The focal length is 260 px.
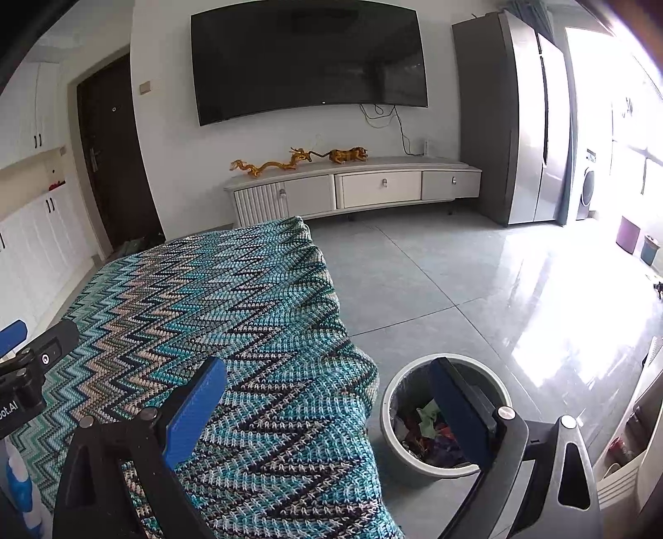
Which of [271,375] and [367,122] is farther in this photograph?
[367,122]

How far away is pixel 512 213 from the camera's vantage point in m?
1.439

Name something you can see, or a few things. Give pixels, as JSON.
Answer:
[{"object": "grey fridge", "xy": [522, 120]}, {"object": "round grey trash bin", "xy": [394, 419]}]

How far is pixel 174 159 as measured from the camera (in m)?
1.266

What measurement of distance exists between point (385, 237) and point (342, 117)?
2.836ft

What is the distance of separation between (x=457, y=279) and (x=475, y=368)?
752 mm

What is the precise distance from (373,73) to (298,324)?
176.1 centimetres

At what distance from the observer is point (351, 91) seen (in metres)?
1.266

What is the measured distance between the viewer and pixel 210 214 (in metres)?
1.544

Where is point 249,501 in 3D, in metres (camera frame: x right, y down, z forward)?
(-0.054, 0.146, 0.123)

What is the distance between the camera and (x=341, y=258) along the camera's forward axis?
1286 mm

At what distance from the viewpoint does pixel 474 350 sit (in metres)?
0.744

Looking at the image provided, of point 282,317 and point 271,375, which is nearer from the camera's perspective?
point 271,375

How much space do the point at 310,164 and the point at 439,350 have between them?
1268 millimetres

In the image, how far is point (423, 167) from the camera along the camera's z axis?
4.771 ft

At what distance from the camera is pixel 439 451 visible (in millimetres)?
421

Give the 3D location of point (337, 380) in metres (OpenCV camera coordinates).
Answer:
(0.008, 0.075, 0.200)

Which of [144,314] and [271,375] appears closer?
[271,375]
